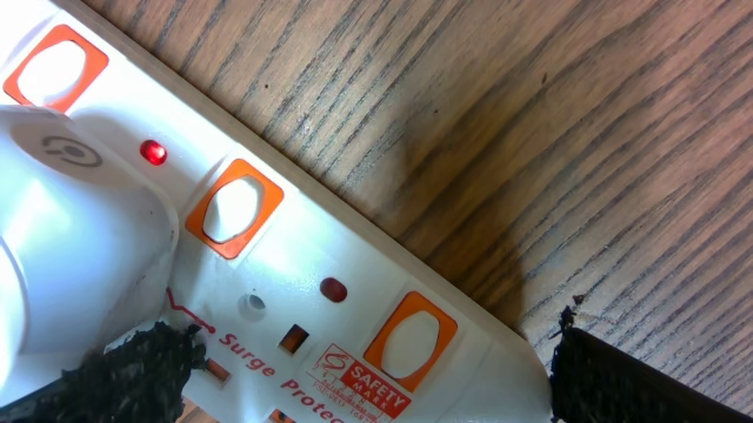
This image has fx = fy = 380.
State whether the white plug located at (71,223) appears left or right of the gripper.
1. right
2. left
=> 2
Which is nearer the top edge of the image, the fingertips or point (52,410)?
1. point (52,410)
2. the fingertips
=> 2
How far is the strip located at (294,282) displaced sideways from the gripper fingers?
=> Left: 1.9 cm.
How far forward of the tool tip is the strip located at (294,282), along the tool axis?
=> 0.7 cm.
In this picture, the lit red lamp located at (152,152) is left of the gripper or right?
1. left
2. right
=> 1
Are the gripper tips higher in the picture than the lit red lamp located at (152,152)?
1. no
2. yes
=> 1
